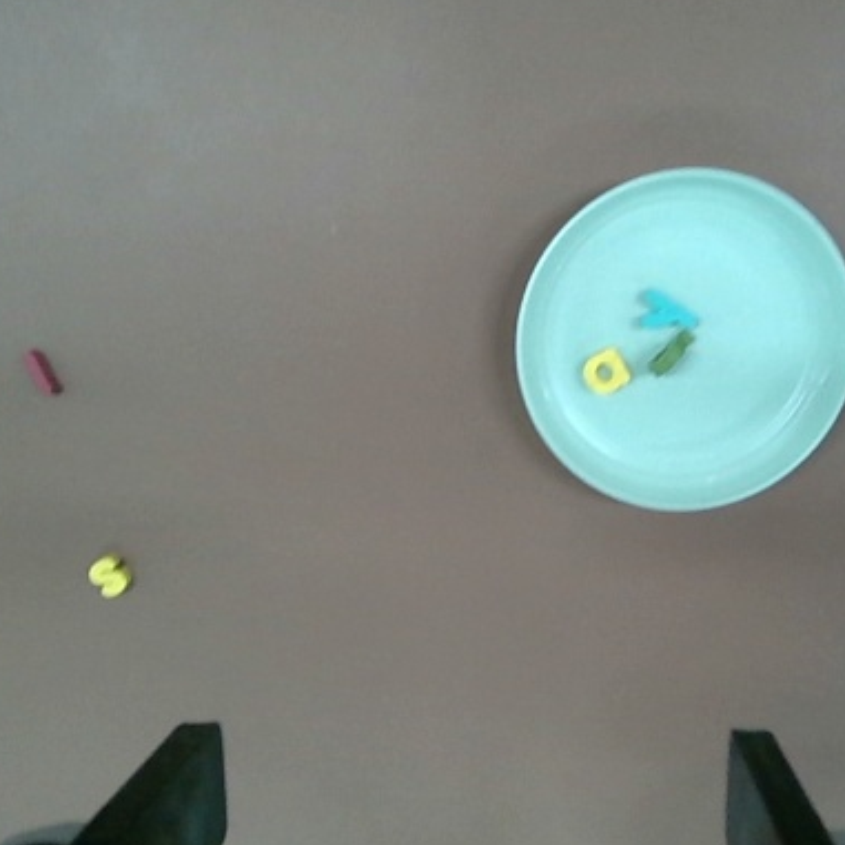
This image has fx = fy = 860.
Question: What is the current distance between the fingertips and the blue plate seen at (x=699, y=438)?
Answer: 15.3 in

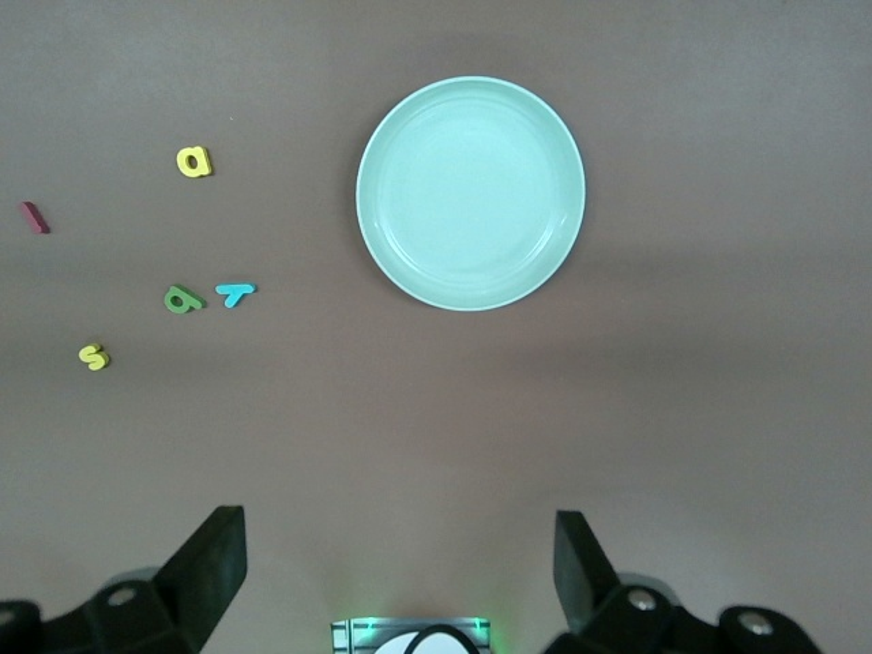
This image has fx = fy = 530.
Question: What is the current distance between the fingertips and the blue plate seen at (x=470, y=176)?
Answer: 14.4 in

